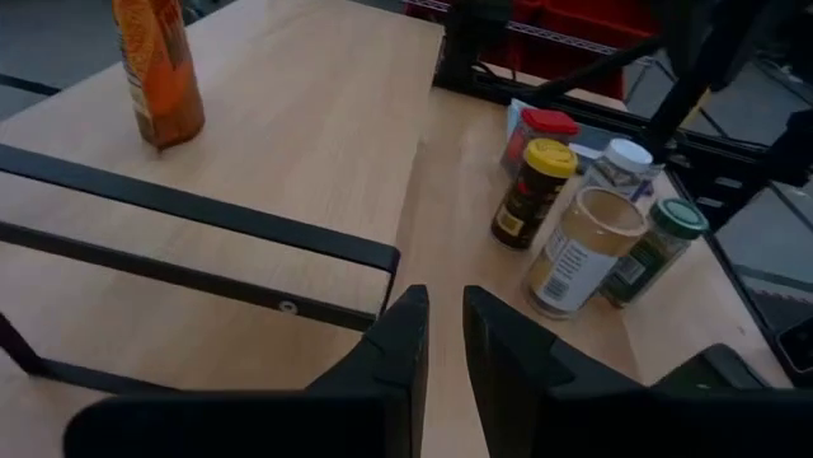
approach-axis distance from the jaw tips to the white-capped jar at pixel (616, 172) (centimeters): 32
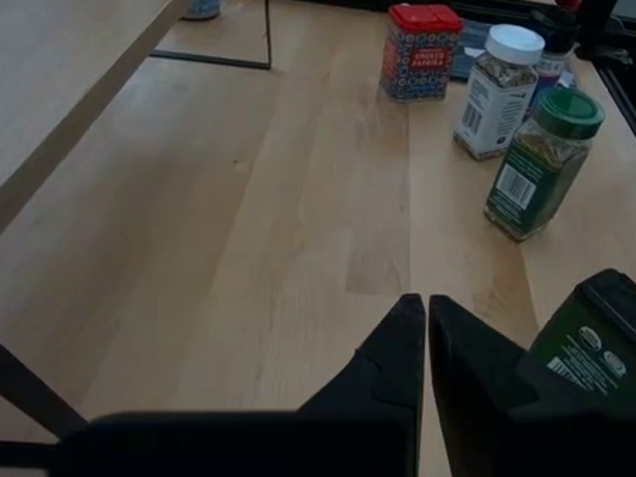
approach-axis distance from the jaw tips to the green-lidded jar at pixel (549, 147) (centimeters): 20
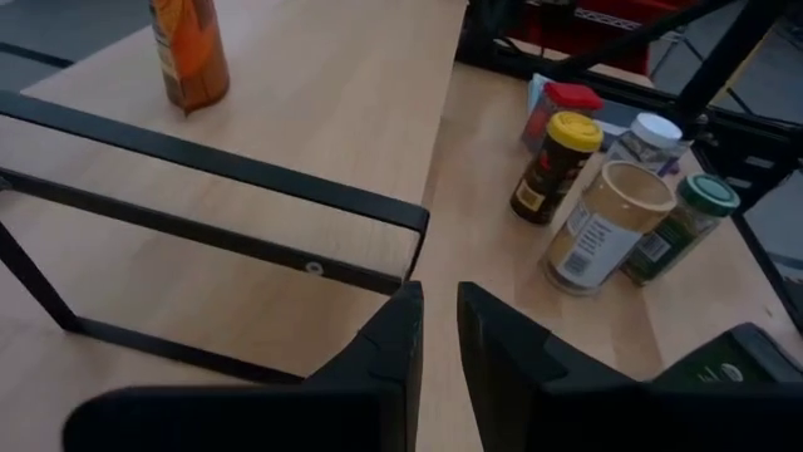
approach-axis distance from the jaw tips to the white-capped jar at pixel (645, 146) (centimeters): 31
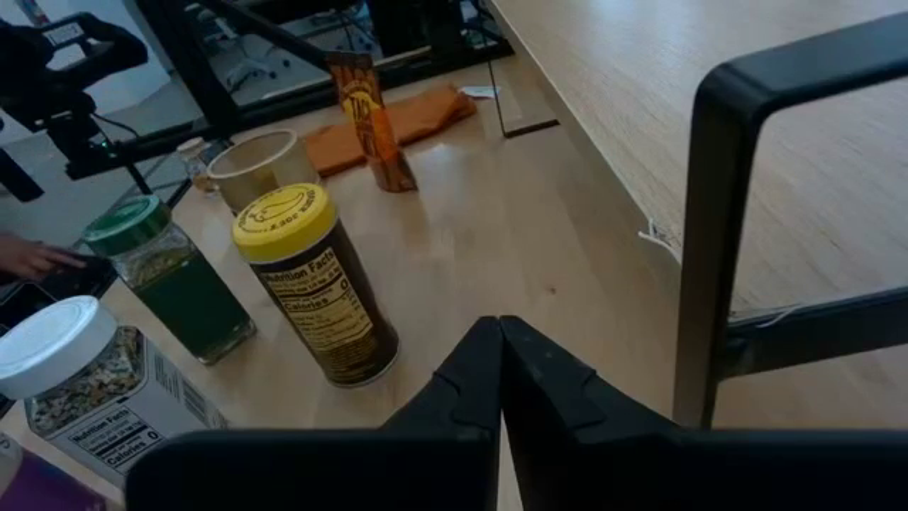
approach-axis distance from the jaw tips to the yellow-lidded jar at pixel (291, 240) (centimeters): 10
